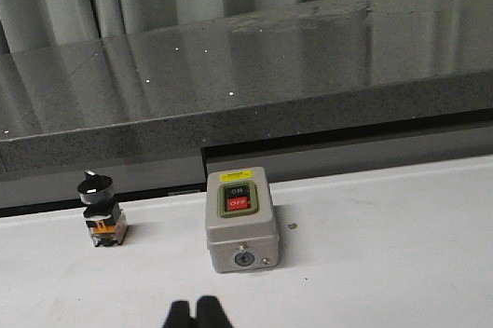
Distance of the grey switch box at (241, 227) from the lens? 36.7 centimeters
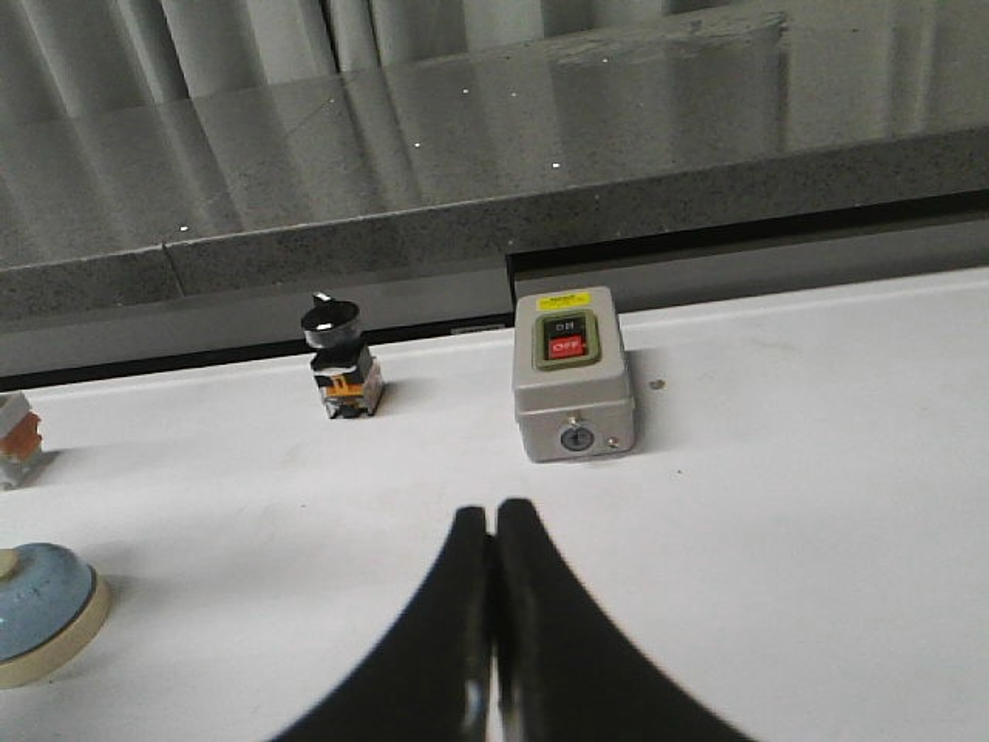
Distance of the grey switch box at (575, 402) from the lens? 37.2 centimeters
